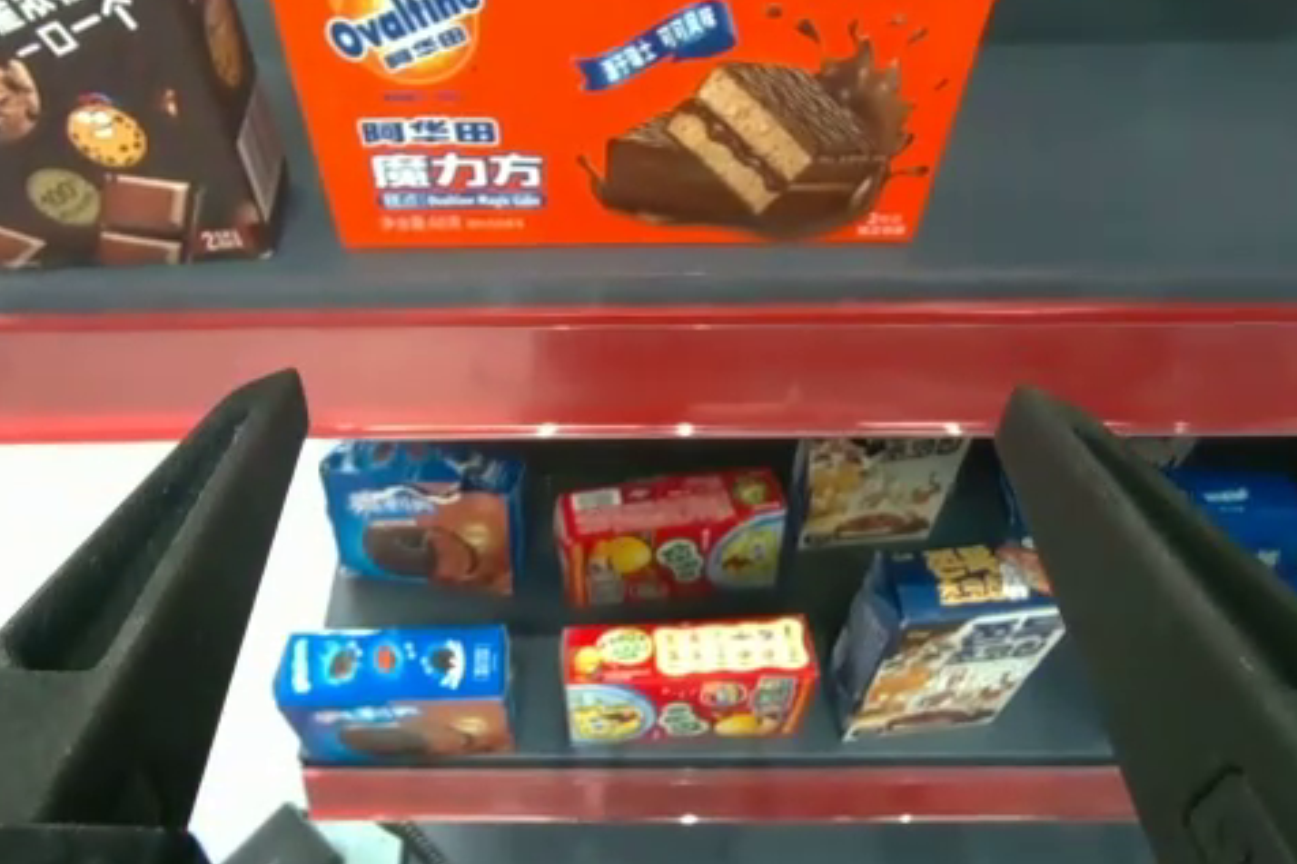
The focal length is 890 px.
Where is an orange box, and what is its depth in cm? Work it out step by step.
Pixel: (636, 96)
Edges: (303, 103), (957, 103)
Size in the image = 957 - 303 = 654 px
Physical size ≈ 17.0 cm
Depth = focal length · physical size / size in the image = 890 · 17.0 / 654 = 23.1 cm
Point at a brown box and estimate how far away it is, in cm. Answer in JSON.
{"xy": [34, 96], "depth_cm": 22.4}
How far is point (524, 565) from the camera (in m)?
0.635
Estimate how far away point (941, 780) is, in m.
0.570
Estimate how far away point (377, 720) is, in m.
0.523
